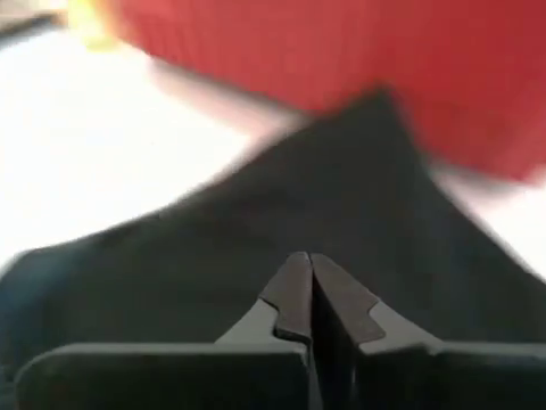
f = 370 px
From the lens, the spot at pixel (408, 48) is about 11.2 in away.
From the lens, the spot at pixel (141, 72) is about 20.4 in away.
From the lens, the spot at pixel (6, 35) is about 23.8 in away.
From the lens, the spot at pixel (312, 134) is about 13.6 in away.
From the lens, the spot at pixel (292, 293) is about 3.0 in away.
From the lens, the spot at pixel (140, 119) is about 17.4 in away.
